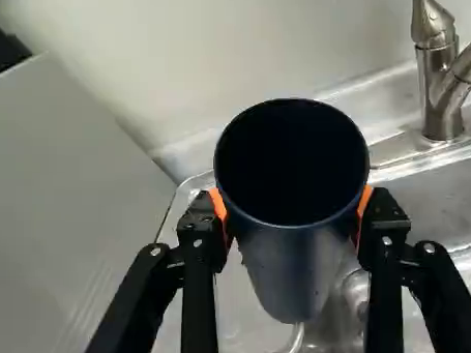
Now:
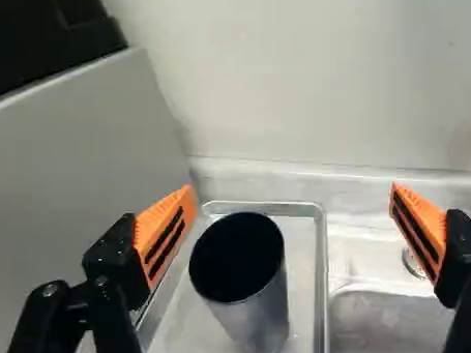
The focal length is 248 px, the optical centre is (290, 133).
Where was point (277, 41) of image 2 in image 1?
[169, 6]
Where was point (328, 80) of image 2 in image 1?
[230, 24]
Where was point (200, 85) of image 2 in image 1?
[126, 75]
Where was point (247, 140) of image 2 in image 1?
[192, 111]
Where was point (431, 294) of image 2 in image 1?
[386, 178]
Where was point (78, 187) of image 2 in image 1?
[22, 177]
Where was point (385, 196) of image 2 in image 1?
hidden
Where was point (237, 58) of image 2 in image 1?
[143, 36]
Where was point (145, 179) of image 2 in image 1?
[96, 166]
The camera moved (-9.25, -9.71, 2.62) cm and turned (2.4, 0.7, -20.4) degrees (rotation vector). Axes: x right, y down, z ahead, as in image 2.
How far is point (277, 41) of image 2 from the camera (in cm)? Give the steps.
In image 1: (169, 6)
Lens distortion: small
Without the rotation = (169, 6) rotated by (-2.4, -0.7, 20.4) degrees = (217, -16)
Parallax in x = 217 - 277 = -60 px
Pixels from centre = 217 - 290 = -73 px
Depth = (focal length * move right - pixels from centre * move ahead) / parallax = (248 * (-9.25) - (-73) * 2.62) / (-60) = (-2294 - (-191.26)) / (-60) = -2102.74 / (-60) = 35.0 cm
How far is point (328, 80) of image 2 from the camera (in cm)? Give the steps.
In image 1: (230, 24)
Lens distortion: small
Without the rotation = (230, 24) rotated by (-2.4, -0.7, 20.4) degrees = (267, 22)
Parallax in x = 267 - 328 = -61 px
Pixels from centre = 267 - 290 = -23 px
Depth = (focal length * move right - pixels from centre * move ahead) / parallax = (248 * (-9.25) - (-23) * 2.62) / (-61) = (-2294 - (-60.26)) / (-61) = -2233.74 / (-61) = 36.6 cm
